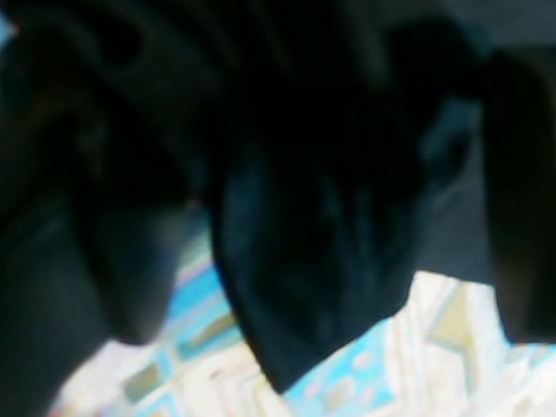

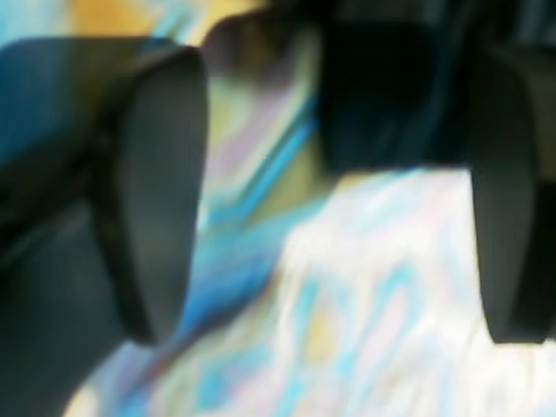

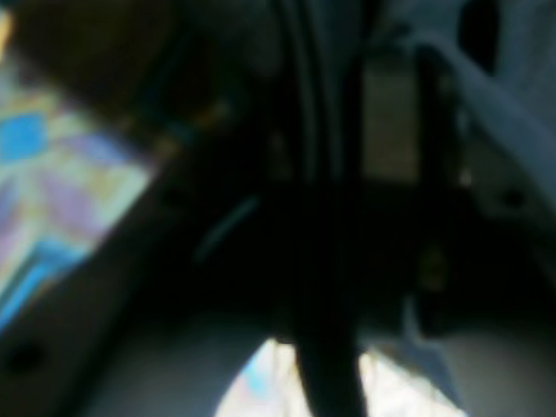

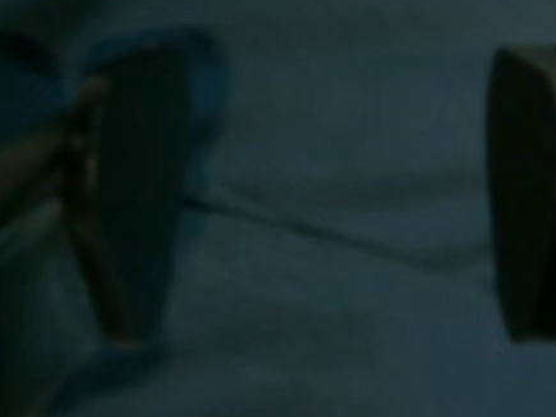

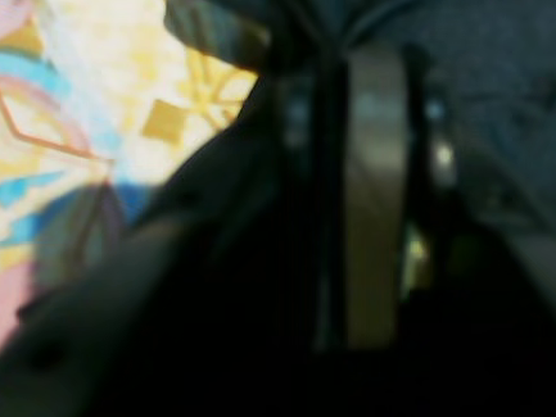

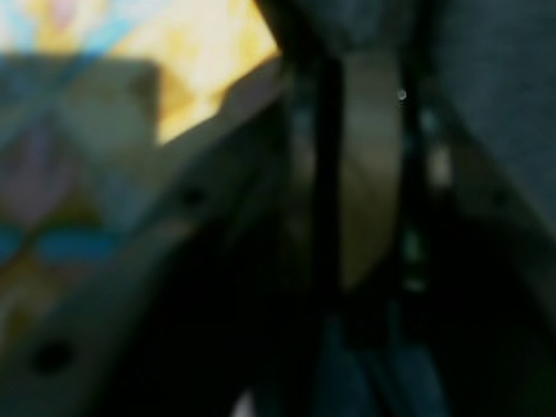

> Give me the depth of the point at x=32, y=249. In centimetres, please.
10.7 cm
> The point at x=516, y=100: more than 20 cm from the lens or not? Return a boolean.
false
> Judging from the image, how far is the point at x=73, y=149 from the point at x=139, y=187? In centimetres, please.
1.1 cm
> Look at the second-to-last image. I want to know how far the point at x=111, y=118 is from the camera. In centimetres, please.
13.3 cm
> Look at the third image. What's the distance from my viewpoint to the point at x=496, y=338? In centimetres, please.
8.5 cm
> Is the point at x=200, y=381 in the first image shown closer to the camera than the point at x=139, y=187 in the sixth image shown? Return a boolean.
false
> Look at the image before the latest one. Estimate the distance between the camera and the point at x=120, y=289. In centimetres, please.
7.7 cm
